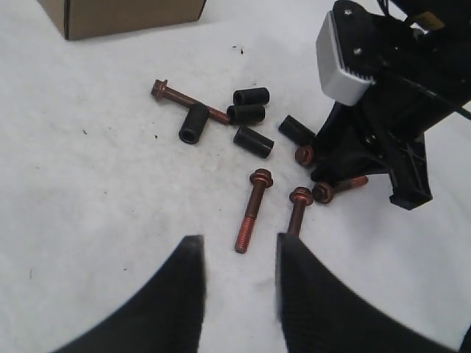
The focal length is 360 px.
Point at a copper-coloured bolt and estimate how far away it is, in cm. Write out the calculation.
Pixel: (305, 154)
Edges: (300, 164), (309, 146)
Size in the image = sqrt((309 - 300)^2 + (164 - 146)^2) = 20 px
True size: about 1.9 cm
Depth = focal length * true size / size in the image = 360 * 1.9 / 20 = 34.2 cm
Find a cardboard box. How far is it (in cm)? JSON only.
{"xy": [79, 18], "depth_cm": 29.7}
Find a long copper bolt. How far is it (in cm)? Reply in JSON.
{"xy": [262, 180], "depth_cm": 29.9}
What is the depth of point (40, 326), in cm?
19.5
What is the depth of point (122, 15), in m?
0.322
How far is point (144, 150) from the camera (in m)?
0.281
